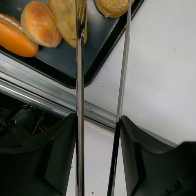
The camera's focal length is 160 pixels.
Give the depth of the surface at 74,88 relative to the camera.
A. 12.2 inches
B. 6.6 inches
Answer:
A
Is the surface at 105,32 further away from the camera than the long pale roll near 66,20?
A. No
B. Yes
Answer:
B
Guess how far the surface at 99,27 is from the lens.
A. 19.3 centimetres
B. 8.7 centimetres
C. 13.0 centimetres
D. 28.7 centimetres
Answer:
D
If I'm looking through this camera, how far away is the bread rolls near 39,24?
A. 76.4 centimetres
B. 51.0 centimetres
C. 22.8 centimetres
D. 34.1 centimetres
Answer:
C
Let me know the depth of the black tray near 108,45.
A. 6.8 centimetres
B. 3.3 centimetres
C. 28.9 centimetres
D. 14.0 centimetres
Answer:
C
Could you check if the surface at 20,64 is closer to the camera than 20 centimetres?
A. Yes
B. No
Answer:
B
